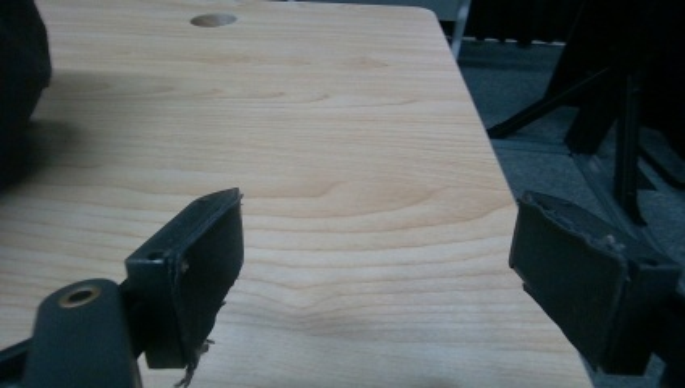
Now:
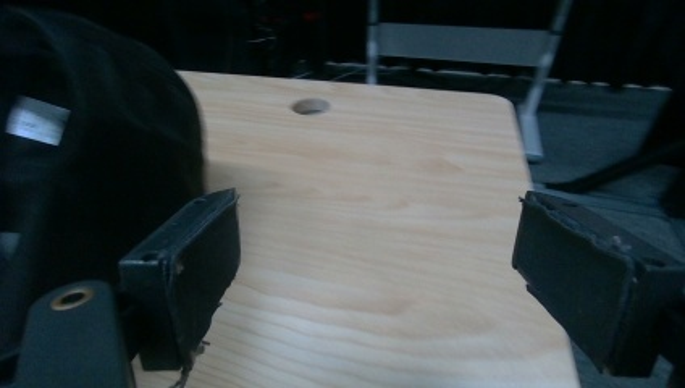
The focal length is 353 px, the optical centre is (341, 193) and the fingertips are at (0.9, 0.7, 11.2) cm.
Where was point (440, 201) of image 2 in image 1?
[366, 91]
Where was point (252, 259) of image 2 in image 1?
[138, 160]
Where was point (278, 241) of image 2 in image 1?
[171, 140]
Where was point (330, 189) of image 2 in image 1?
[236, 89]
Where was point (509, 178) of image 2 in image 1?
[440, 69]
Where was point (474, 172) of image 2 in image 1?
[402, 66]
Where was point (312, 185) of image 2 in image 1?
[214, 86]
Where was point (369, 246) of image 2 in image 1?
[285, 136]
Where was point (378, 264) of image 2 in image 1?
[297, 151]
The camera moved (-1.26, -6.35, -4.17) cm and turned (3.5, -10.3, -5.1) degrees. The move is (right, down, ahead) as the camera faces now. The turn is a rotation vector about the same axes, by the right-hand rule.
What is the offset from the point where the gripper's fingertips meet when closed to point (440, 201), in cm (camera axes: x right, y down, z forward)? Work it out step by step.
Match in image 1: (366, 91)
Lens distortion: small
Without the rotation = (366, 91) rotated by (-3.5, 10.3, 5.1) degrees = (439, 117)
Parallax in y = 117 - 201 = -84 px
Pixels from centre = 117 - 193 = -76 px
Depth = (focal length * move down - pixels from centre * move ahead) / parallax = (353 * (-6.35) - (-76) * (-4.17)) / (-84) = (-2241.55 - 316.92) / (-84) = -2558.47 / (-84) = 30.5 cm
Right of the camera = (x - centre x) * depth / focal length = (440 - 341) * 30.5 / 353 = 8.6 cm
Down from the camera = (y - centre y) * depth / focal length = (201 - 193) * 30.5 / 353 = 0.7 cm
From the fingertips = (right, down, depth) - fingertips = (8.6, 0.7, 30.5) - (0.9, 0.7, 11.2) = (7.7, 0.0, 19.3) cm
Between the fingers? no
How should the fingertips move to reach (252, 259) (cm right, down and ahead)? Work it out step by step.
Match in image 1: (138, 160)
Lens distortion: small
Without the rotation = (138, 160) rotated by (-3.5, 10.3, 5.1) degrees = (218, 170)
Parallax in y = 170 - 259 = -89 px
Pixels from centre = 170 - 193 = -23 px
Depth = (focal length * move down - pixels from centre * move ahead) / parallax = (353 * (-6.35) - (-23) * (-4.17)) / (-89) = (-2241.55 - 95.91) / (-89) = -2337.46 / (-89) = 26.3 cm
Right of the camera = (x - centre x) * depth / focal length = (252 - 341) * 26.3 / 353 = -6.6 cm
Down from the camera = (y - centre y) * depth / focal length = (259 - 193) * 26.3 / 353 = 4.9 cm
From the fingertips = (right, down, depth) - fingertips = (-6.6, 4.9, 26.3) - (0.9, 0.7, 11.2) = (-7.5, 4.2, 15.1) cm
Between the fingers? no
